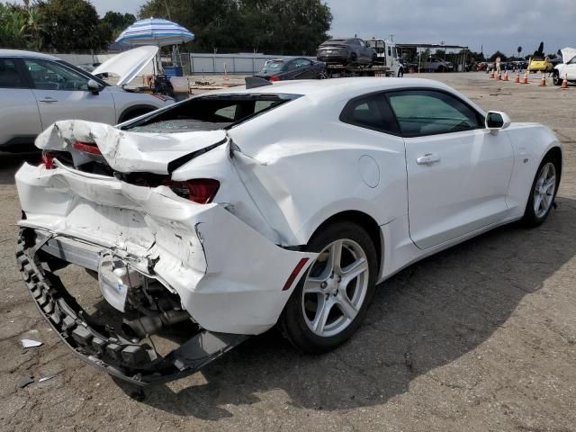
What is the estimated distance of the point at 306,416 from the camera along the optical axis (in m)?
2.41

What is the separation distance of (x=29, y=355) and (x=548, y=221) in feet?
15.8

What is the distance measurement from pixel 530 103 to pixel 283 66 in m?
9.59

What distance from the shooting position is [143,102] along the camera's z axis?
8352 mm

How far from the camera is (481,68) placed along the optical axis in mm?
64562

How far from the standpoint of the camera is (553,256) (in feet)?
14.0

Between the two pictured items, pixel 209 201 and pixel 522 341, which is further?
pixel 522 341

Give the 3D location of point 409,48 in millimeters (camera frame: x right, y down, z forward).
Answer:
(15175, -21042, 62406)

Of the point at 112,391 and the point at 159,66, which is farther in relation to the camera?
the point at 159,66

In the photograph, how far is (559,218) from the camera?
525 centimetres

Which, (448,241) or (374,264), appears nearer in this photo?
(374,264)

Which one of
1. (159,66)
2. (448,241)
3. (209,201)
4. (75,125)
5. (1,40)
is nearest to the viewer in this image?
(209,201)

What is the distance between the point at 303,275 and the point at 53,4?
6231 centimetres

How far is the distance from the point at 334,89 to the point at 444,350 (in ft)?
5.61

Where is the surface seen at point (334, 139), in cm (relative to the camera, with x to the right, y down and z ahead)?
(27, -44, 288)

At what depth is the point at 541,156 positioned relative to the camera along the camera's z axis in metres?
4.57

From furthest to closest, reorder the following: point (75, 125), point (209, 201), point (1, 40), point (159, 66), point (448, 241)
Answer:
point (1, 40), point (159, 66), point (448, 241), point (75, 125), point (209, 201)

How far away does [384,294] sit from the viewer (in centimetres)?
361

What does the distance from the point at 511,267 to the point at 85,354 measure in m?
3.24

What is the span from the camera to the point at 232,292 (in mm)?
2301

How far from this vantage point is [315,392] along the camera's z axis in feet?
8.42

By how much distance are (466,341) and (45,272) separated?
2.53 metres

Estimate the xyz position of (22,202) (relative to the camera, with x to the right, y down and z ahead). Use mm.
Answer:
(-1738, -91, 3254)
